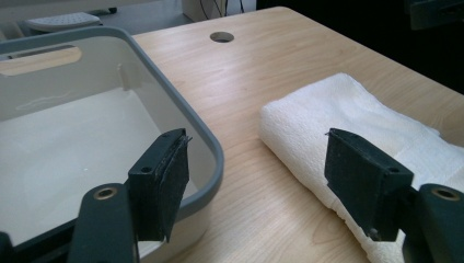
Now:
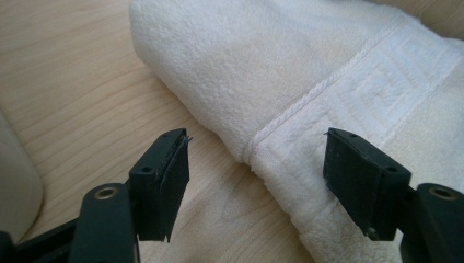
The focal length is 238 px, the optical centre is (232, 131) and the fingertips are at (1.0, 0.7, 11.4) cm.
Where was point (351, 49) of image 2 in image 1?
[395, 150]
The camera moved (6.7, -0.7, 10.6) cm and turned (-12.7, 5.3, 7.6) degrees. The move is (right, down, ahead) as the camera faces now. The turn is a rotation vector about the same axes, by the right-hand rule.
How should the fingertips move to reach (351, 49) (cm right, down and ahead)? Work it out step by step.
Same point in image 1: (395, 150)
Lens distortion: small
Corrected for the turn = (395, 150) rotated by (12.7, -5.3, -7.6) degrees = (364, 78)
Shift in y = 78 − 49 = 29 px
Pixels from centre = 78 − 131 = -53 px
Depth = (focal length × move down − pixels from centre × move ahead) / shift = (238 × (-0.7) − (-53) × 10.6) / 29 = (-166.6 − (-561.8)) / 29 = 395.2 / 29 = 13.6 cm
Right of the camera = (x − centre x) × depth / focal length = (351 − 232) × 13.6 / 238 = 6.8 cm
Down from the camera = (y − centre y) × depth / focal length = (49 − 131) × 13.6 / 238 = -4.7 cm
Offset = (right, down, depth) − fingertips = (6.8, -4.7, 13.6) − (1.0, 0.7, 11.4) = (5.8, -5.4, 2.2) cm
Between the fingers? no
